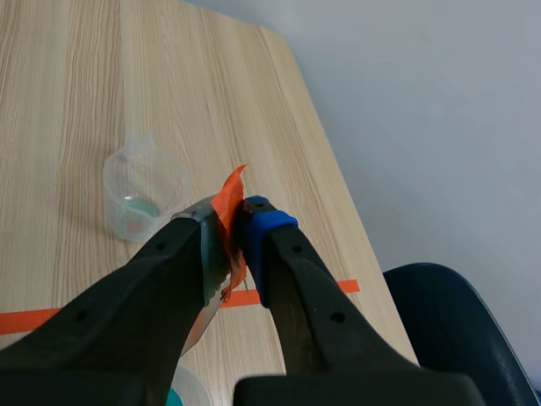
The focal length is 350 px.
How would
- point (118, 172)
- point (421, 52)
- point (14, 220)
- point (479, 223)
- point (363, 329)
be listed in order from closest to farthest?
point (363, 329) → point (14, 220) → point (118, 172) → point (421, 52) → point (479, 223)

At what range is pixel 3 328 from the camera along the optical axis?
320 millimetres

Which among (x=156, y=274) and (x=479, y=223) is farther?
(x=479, y=223)

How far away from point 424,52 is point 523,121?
295mm

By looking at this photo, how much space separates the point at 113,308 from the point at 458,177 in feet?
3.524

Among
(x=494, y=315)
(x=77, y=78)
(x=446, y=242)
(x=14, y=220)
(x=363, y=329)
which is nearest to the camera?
(x=363, y=329)

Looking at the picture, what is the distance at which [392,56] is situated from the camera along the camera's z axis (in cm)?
81.9

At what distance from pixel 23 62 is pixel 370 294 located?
0.621 m

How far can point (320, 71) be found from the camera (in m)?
0.902

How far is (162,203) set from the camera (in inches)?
18.29

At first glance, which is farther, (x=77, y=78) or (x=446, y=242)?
(x=446, y=242)

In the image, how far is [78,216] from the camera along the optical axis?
406mm

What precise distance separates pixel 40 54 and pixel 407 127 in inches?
32.57

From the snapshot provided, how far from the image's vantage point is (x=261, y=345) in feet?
1.386

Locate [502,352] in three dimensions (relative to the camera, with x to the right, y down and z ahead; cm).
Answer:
(35.0, 22.6, 51.1)

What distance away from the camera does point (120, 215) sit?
1.241 ft

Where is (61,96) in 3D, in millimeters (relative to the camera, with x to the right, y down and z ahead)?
(-298, -152, 484)

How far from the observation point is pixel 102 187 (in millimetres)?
439

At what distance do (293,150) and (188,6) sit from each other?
41.3cm

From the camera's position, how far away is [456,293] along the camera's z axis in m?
0.551

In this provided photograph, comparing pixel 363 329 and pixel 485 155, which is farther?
pixel 485 155

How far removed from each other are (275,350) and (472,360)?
0.315m

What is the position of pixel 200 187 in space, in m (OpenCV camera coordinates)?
(-0.103, -0.023, 0.509)
